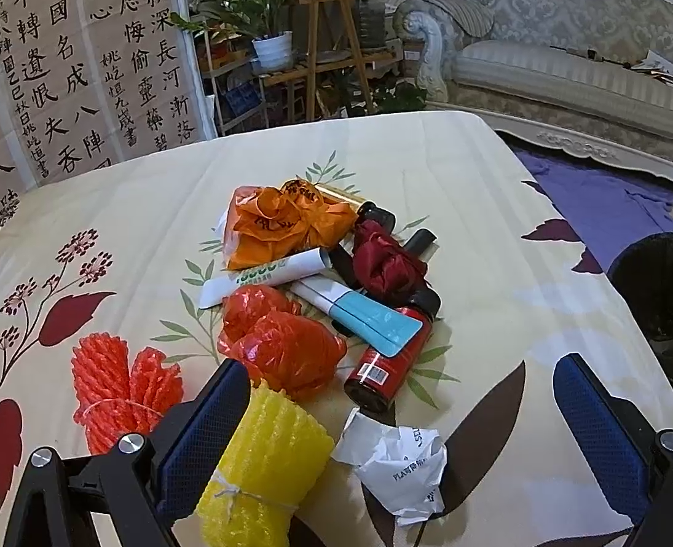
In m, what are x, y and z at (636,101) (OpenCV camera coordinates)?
(1.165, -0.692, 1.029)

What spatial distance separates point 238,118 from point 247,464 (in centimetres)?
161.3

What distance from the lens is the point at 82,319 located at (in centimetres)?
24.7

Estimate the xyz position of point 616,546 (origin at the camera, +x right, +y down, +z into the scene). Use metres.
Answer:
(0.112, 0.123, 0.096)

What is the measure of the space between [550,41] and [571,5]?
0.869 feet

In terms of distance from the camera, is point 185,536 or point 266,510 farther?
point 185,536

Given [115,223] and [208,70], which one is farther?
[208,70]

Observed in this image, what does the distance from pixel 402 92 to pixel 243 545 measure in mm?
1707

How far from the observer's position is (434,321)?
206 mm

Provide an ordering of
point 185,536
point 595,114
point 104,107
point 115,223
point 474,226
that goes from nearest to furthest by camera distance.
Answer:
point 185,536 < point 474,226 < point 115,223 < point 104,107 < point 595,114

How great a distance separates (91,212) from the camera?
0.370 metres

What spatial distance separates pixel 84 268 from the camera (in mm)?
295

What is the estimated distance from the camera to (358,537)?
0.130m

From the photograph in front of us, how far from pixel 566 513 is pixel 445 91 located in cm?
178.2

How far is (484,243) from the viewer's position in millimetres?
245

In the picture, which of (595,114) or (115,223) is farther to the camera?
(595,114)

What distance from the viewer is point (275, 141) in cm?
42.0

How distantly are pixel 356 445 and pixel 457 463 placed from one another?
0.047 m

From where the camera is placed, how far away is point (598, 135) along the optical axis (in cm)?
124.5

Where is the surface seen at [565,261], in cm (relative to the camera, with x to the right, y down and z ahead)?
(15.2, -0.7, 21.8)

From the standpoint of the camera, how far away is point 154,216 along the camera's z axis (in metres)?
0.338

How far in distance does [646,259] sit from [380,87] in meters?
1.515

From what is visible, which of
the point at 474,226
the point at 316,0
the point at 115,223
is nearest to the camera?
the point at 474,226
